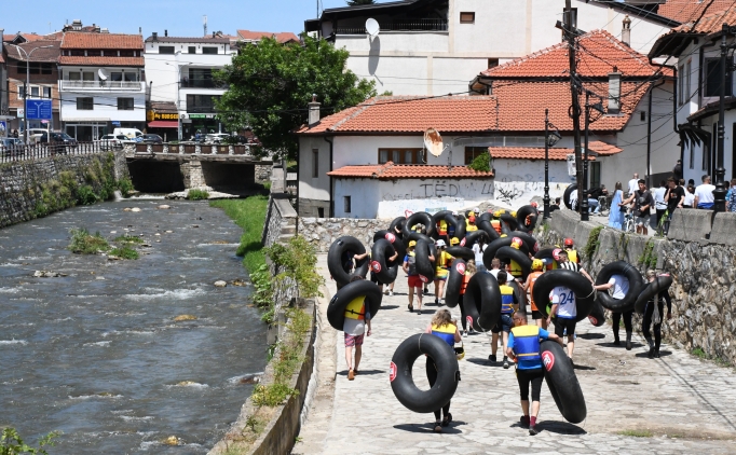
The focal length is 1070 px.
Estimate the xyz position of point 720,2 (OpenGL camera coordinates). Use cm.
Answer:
(1730, 1105, -5262)

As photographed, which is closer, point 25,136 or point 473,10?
point 473,10

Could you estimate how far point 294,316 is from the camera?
16.5 meters

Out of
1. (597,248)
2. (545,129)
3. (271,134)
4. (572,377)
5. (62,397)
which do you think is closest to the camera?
(572,377)

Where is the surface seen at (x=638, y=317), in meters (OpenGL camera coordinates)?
(5.26, -1.75, -20.84)

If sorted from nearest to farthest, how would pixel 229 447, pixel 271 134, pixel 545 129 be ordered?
1. pixel 229 447
2. pixel 545 129
3. pixel 271 134

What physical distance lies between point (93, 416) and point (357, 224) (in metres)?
19.5

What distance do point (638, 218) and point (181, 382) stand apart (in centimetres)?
1203

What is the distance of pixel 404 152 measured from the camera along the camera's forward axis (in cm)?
4309

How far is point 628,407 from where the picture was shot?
47.6 ft

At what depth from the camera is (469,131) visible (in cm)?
4256

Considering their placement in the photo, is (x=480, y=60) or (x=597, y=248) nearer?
(x=597, y=248)

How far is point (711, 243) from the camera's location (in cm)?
1764

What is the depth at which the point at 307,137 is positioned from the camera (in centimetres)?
4622

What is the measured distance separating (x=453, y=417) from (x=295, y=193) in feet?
145

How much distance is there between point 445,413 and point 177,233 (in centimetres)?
3899

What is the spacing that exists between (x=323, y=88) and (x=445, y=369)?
41.5m

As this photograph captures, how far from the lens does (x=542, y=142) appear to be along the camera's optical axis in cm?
4200

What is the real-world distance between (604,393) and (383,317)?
788 cm

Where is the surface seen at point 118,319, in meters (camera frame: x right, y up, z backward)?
(-6.70, -2.47, -28.73)

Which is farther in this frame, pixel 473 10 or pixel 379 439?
pixel 473 10

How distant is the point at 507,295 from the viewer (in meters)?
17.1

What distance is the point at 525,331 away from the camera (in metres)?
12.6
